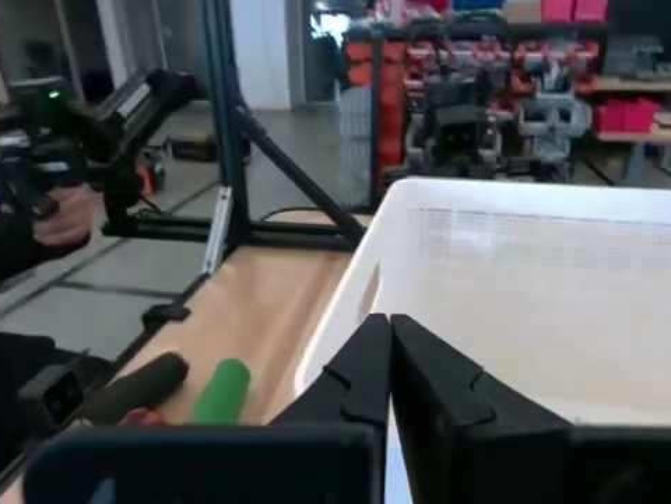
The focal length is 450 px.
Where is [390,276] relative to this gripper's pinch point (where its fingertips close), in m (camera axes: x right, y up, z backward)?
(0.032, 0.000, -0.252)

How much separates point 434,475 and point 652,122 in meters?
2.478

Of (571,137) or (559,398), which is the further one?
(571,137)

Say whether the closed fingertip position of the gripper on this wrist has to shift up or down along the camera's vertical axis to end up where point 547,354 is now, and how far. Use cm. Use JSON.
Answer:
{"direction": "down", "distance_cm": 7.9}

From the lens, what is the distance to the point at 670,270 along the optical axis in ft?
1.219

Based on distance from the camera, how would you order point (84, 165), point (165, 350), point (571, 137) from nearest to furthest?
point (165, 350) < point (84, 165) < point (571, 137)

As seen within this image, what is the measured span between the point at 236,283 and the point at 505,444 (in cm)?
67.3

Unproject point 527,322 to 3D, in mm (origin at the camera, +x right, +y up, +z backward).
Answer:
(180, -66, -419)

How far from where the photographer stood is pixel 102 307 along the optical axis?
2.157 m

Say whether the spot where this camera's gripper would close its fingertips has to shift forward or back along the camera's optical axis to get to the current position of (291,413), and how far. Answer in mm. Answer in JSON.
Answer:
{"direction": "back", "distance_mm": 47}

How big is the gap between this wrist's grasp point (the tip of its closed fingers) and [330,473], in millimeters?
74

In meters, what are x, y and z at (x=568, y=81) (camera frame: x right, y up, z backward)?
(1.033, 0.753, -1.985)

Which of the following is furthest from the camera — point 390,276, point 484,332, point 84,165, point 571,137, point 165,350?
point 571,137

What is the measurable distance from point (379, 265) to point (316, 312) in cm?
30.3

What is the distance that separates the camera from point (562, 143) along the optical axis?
2023 mm

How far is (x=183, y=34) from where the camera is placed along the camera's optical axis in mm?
4721

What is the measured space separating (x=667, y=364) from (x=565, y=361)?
8.5cm

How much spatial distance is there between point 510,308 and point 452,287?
0.057 meters

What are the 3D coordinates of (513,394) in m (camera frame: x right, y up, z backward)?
(0.026, -0.021, -0.066)

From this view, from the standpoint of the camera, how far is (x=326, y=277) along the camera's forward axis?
702mm

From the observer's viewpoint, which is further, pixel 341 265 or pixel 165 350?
pixel 341 265

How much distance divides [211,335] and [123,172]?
0.411 meters

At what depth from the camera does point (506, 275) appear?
407 millimetres

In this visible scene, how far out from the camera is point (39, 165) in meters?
0.637

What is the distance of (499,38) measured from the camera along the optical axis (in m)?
2.022

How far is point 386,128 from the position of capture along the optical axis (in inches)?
97.72
